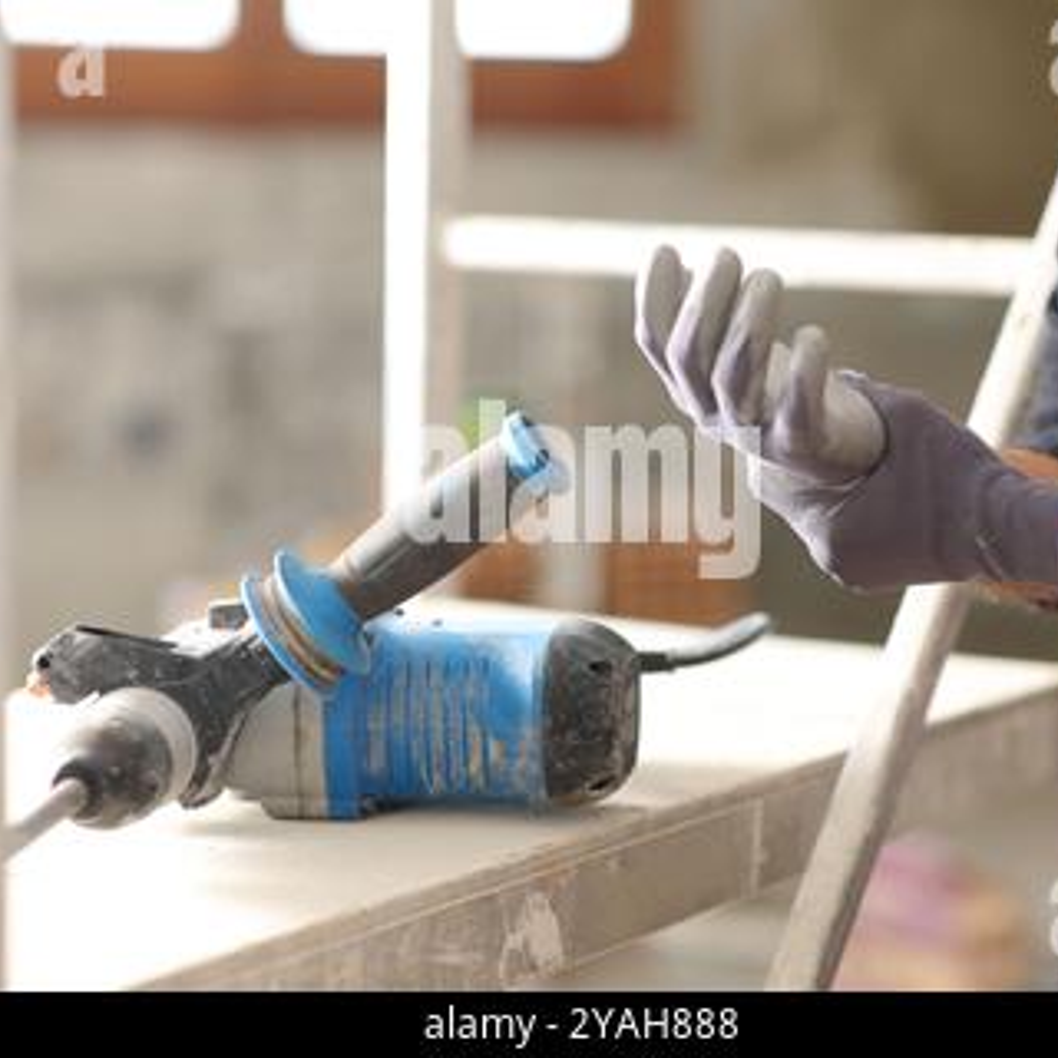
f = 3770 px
is the tool handle @ (x=447, y=520) thinner than 0.2 ft across
Answer yes or no. yes
Depth to the gray work glove @ (x=848, y=444), please. Round it. Reply in plain English. The scene depth at the gray work glove @ (x=848, y=444) is 6 ft.
